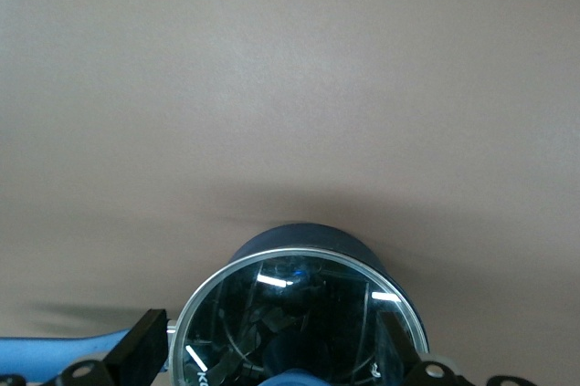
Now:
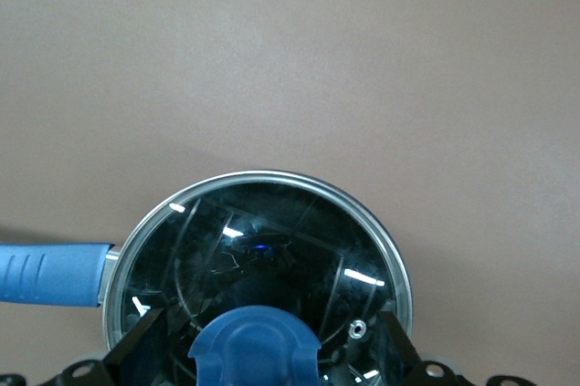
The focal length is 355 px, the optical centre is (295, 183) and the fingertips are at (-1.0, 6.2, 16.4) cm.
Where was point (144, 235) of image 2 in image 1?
[195, 306]
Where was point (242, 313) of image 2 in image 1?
[278, 380]
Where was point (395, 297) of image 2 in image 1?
[406, 326]
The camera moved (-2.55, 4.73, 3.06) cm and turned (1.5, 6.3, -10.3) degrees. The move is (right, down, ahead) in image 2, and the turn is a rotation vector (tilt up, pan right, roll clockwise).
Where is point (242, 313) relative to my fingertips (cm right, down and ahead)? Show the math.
Same point in image 1: (278, 380)
Lens distortion: small
Without the rotation = (278, 380) rotated by (-1.5, -6.3, 10.3) degrees = (201, 386)
Shift in y = 386 - 313 = 73 px
Pixels from centre = 386 - 183 = 203 px
Depth = (focal length · move down - pixels from centre · move ahead) / shift = (355 · 4.73 - 203 · 3.06) / 73 = (1679.15 - 621.18) / 73 = 1057.97 / 73 = 14.5 cm
Right of the camera = (x - centre x) · depth / focal length = (242 - 295) · 14.5 / 355 = -2.2 cm
Down from the camera = (y - centre y) · depth / focal length = (313 - 183) · 14.5 / 355 = 5.3 cm
From the fingertips = (right, down, depth) - fingertips = (-2.2, 5.3, 14.5) - (-1.0, 6.2, 16.4) = (-1.2, -0.9, -1.9) cm
Would the fingertips close on that exact spot? maybe
